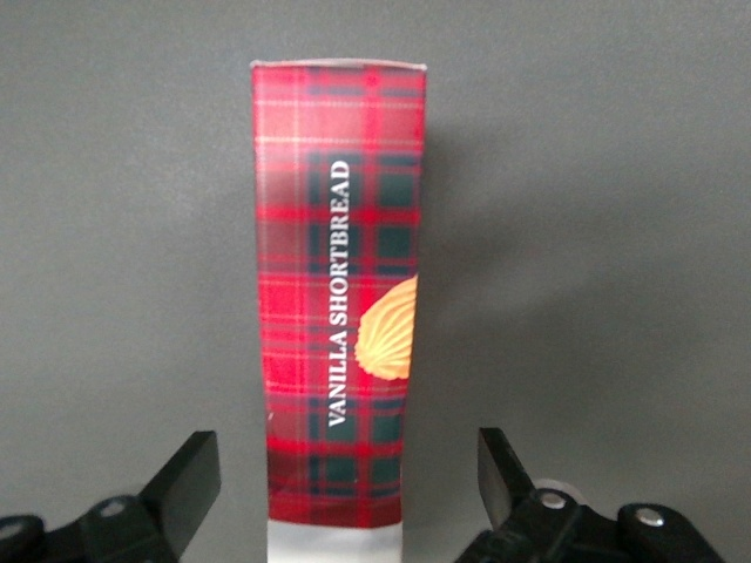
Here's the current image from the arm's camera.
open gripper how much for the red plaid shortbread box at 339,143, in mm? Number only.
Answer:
39
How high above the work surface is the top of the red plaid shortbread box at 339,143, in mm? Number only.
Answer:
103
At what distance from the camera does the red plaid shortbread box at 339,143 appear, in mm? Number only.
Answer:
104
